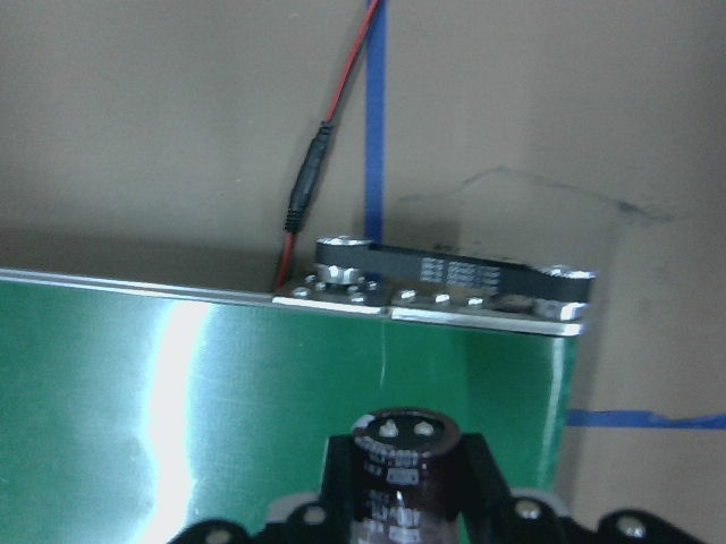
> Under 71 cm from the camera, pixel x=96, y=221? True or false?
true
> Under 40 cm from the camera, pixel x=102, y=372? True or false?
true
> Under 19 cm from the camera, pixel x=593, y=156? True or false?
false
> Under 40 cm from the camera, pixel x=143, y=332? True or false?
true
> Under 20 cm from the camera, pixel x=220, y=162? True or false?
false
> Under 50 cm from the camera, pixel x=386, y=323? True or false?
true
